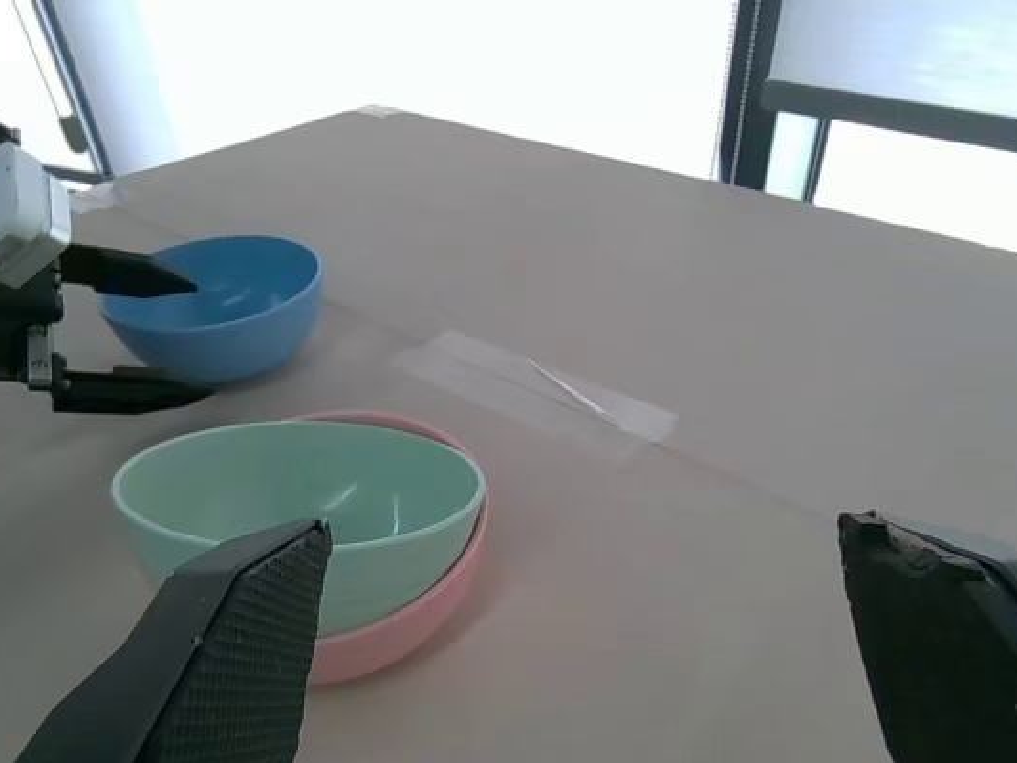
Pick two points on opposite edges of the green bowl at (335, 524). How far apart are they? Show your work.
Actual span ≈ 13.4 cm
Endpoints: (131, 461), (454, 561)
Span in the image = sqrt((454 - 131)^2 + (561 - 461)^2) = 338 px
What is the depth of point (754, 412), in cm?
43.5
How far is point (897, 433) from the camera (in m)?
0.419
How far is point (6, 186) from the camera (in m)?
0.304
